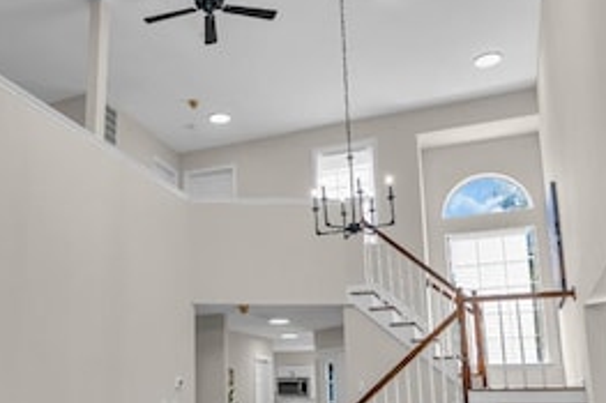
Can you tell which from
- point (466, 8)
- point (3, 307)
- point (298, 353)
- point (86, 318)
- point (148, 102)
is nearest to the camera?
point (3, 307)

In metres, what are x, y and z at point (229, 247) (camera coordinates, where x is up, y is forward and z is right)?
(-0.53, 7.85, -0.86)

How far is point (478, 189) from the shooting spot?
9494 mm

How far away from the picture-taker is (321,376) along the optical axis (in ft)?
38.0

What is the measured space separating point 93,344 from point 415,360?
306cm

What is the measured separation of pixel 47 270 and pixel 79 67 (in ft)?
10.1

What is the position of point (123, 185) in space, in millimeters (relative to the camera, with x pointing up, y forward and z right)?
(153, 6475, -1729)

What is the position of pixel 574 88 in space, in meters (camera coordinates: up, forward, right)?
(0.72, 5.17, 1.76)

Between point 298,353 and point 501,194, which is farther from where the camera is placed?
point 298,353

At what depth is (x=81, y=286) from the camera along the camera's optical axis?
5659 mm

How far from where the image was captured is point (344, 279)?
781cm

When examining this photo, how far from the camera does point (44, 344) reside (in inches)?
199

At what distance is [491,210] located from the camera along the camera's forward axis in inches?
368

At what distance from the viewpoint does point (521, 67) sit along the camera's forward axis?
28.0 ft

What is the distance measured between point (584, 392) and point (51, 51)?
598cm

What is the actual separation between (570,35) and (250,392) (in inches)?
309

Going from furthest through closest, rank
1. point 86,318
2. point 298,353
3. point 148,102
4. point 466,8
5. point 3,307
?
point 298,353 → point 148,102 → point 466,8 → point 86,318 → point 3,307

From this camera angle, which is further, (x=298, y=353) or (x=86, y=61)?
(x=298, y=353)

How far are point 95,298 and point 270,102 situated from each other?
12.9ft

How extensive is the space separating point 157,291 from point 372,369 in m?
2.38

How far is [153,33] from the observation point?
23.4 feet

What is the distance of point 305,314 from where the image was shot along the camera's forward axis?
8385 millimetres

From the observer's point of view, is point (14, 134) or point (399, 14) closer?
point (14, 134)
